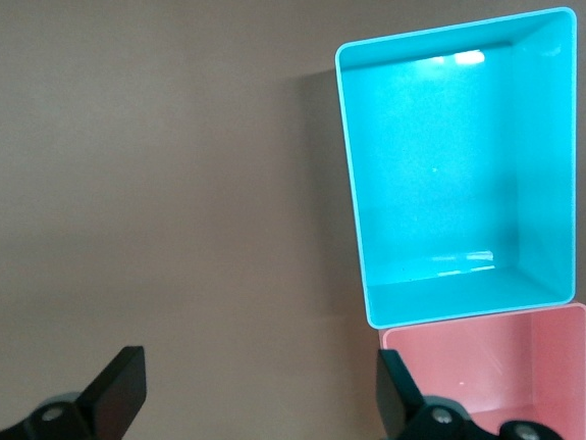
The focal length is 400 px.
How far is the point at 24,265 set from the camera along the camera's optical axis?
55.8cm

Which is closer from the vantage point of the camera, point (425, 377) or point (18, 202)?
point (18, 202)

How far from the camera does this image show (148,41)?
0.48m

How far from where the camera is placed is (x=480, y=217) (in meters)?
0.53

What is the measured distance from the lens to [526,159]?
49.0 centimetres

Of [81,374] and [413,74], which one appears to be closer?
[413,74]

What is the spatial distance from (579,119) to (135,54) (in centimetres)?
57.0

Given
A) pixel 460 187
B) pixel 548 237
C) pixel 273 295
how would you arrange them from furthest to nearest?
pixel 273 295
pixel 460 187
pixel 548 237

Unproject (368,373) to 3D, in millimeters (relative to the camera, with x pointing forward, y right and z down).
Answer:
(589, 112, 227)

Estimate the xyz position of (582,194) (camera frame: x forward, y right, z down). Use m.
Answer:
(0.521, 0.385, -0.034)

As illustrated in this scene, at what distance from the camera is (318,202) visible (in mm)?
529

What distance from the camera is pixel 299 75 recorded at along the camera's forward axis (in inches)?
19.33

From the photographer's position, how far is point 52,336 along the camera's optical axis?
1.914 ft

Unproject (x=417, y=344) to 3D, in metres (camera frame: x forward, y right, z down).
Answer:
(0.574, 0.180, 0.181)

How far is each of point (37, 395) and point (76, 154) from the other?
0.39 metres

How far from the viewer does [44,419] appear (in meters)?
0.10

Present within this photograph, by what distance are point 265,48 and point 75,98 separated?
0.25m

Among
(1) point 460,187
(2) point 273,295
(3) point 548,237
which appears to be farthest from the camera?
(2) point 273,295

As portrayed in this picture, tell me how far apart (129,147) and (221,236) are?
16.8cm

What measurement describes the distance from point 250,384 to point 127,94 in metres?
0.45

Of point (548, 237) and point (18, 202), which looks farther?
point (18, 202)

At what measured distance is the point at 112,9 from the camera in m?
0.48

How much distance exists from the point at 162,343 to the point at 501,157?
540mm
